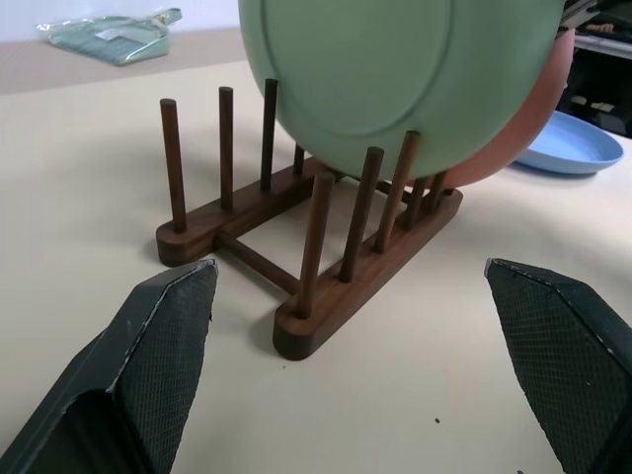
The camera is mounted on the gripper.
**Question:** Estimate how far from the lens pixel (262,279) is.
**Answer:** That's 238 millimeters.

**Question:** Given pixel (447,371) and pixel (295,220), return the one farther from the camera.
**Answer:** The farther one is pixel (295,220).

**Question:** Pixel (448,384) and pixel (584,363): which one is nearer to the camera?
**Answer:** Pixel (584,363) is closest.

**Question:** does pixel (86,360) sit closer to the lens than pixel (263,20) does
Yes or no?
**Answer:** Yes.

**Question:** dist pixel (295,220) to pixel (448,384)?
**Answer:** My estimate is 155 millimeters.

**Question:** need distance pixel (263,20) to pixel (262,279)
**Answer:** Estimated: 162 millimeters.

